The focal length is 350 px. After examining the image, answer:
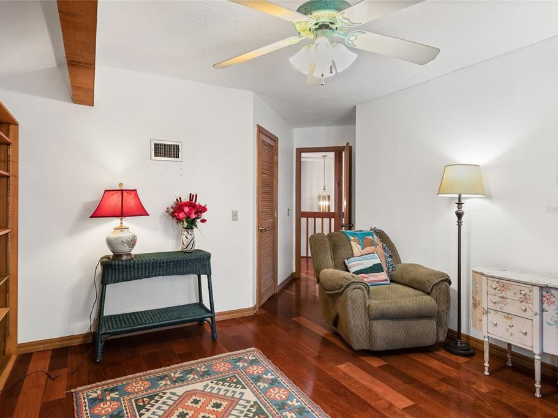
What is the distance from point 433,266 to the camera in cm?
336

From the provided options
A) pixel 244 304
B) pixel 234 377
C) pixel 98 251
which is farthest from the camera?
pixel 244 304

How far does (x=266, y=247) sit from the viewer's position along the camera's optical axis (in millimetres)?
4228

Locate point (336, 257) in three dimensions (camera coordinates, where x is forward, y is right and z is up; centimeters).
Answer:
(332, 54, -46)

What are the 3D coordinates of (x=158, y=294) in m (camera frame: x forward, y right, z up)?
(3.18, -1.11, -0.79)

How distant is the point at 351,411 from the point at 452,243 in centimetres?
184

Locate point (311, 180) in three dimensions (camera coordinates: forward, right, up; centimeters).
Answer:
(767, 71, 63)

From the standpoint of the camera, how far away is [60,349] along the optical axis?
9.14 feet

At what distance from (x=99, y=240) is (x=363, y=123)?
3.06 meters

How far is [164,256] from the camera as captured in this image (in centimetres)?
292

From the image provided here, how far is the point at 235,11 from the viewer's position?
205cm

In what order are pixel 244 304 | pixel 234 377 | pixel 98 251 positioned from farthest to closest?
pixel 244 304
pixel 98 251
pixel 234 377

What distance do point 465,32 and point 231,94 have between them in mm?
2082

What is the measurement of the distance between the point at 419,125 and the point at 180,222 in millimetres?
2481

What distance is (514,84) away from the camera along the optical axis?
2.73 m

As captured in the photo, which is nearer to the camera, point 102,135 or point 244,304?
point 102,135

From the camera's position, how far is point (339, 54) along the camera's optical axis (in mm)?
1738

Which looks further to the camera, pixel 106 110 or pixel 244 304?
pixel 244 304

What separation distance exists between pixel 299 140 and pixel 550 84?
3.37 metres

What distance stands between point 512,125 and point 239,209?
2459 mm

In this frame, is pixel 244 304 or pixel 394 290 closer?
pixel 394 290

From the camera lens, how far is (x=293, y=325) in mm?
3418

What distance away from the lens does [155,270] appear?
283 centimetres
